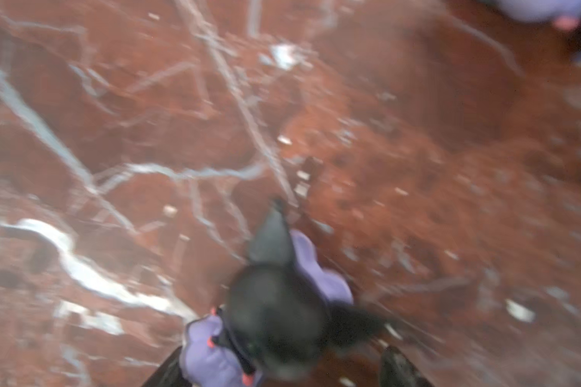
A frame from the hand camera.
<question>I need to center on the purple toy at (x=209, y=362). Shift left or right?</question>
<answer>left</answer>
